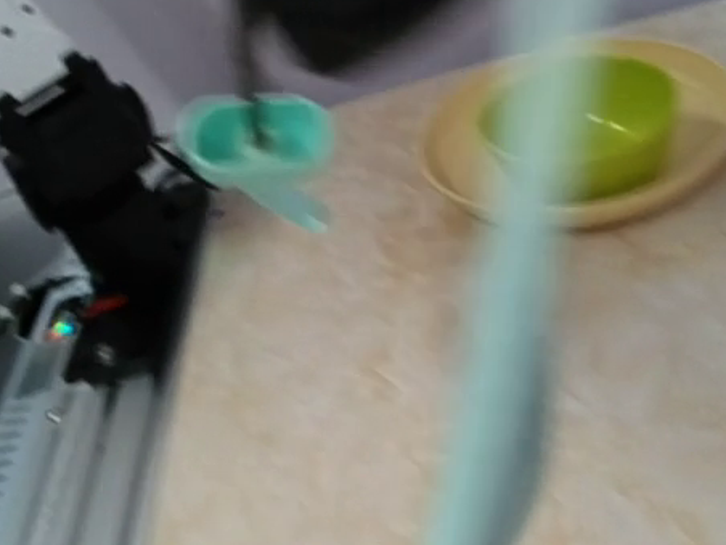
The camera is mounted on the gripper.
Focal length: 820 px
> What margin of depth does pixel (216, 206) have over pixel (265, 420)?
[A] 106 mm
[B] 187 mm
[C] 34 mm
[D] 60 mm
[B] 187 mm
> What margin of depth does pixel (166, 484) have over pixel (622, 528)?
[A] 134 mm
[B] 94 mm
[B] 94 mm
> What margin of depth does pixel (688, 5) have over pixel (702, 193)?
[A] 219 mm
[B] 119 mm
[A] 219 mm
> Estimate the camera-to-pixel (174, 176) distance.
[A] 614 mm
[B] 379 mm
[A] 614 mm
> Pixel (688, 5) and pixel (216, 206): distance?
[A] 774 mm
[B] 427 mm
[B] 427 mm
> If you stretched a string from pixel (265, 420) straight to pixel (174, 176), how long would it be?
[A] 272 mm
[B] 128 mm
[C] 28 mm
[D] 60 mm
[A] 272 mm
